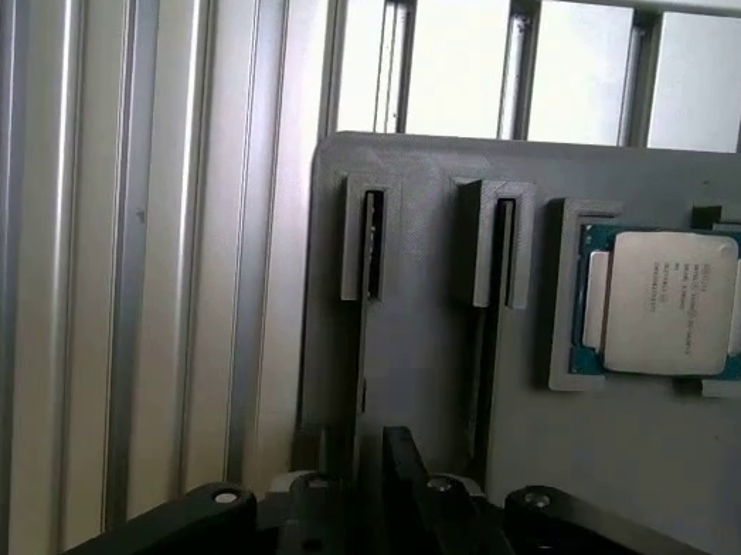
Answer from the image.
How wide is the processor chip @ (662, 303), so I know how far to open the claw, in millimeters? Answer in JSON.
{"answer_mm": 38}
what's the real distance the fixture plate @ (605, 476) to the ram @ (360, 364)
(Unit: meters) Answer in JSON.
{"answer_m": 0.094}
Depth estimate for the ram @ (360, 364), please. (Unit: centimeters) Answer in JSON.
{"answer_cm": 15.8}
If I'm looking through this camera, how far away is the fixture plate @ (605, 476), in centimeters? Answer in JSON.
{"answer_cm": 18.1}
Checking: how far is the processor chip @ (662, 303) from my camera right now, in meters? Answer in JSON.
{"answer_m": 0.163}
